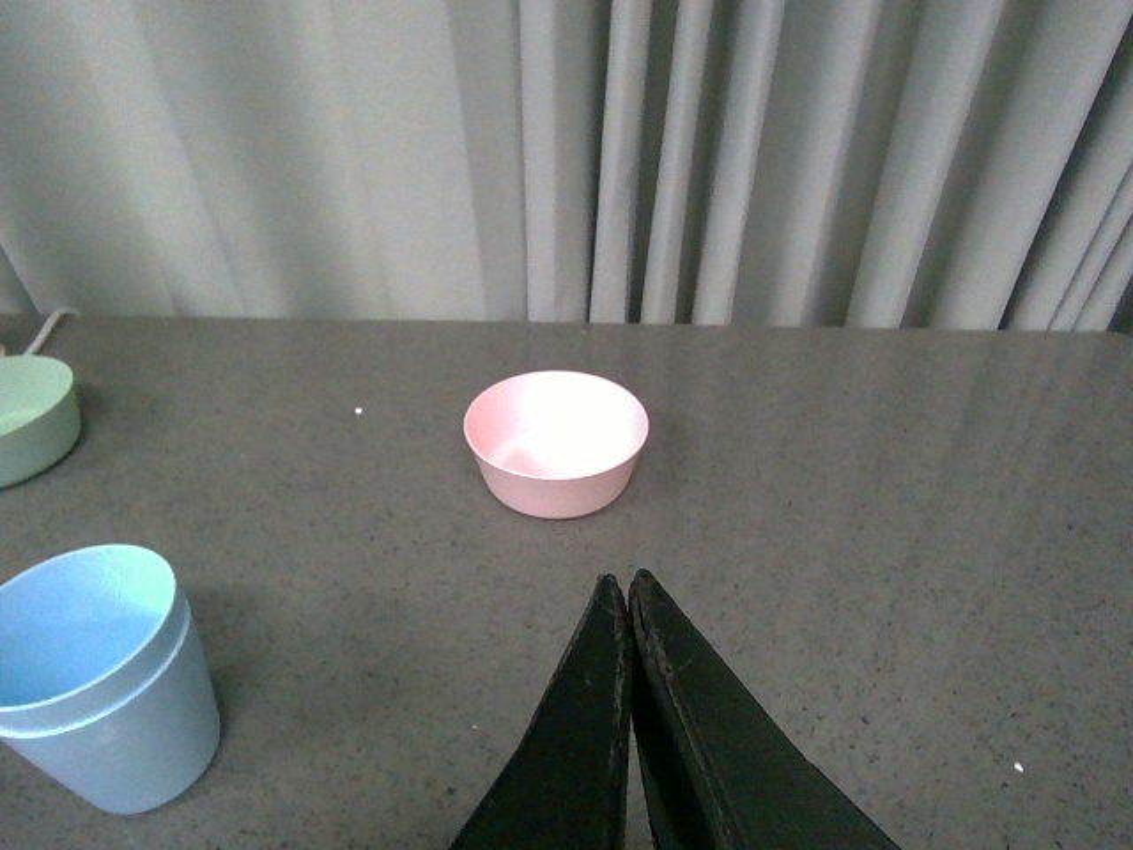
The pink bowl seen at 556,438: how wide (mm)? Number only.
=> 113
